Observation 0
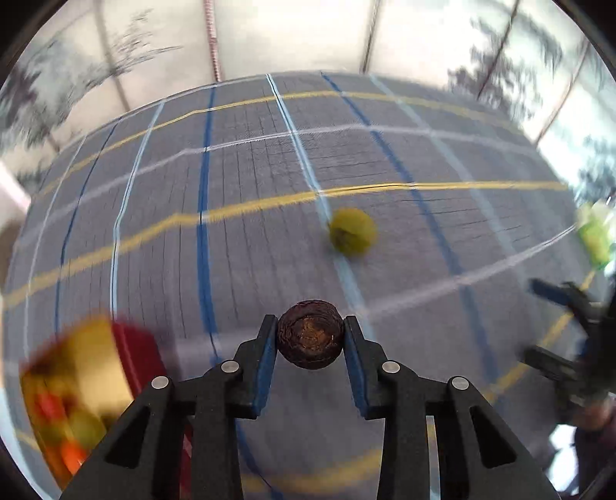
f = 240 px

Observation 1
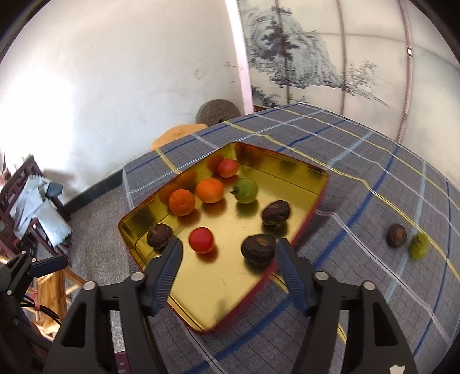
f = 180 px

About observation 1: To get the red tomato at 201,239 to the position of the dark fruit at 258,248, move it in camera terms 0.06 m to the right, 0.00 m down and 0.02 m back.
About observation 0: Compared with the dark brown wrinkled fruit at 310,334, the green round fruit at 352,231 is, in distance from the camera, farther.
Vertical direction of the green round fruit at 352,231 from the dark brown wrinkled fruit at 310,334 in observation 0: up
